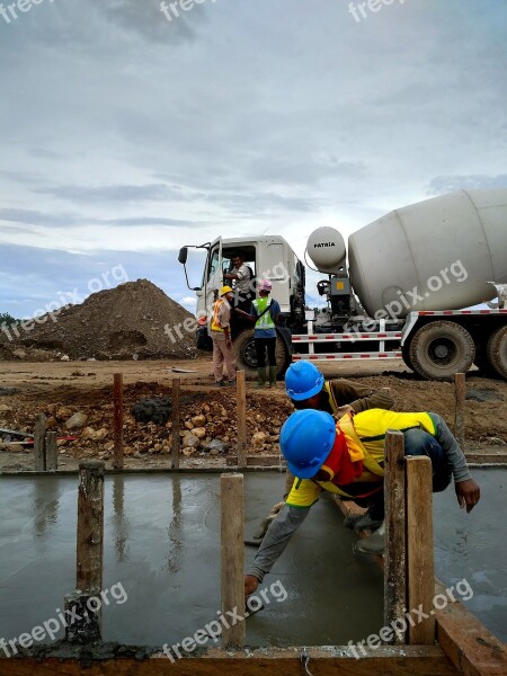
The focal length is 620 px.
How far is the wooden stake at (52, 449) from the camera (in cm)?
556.6
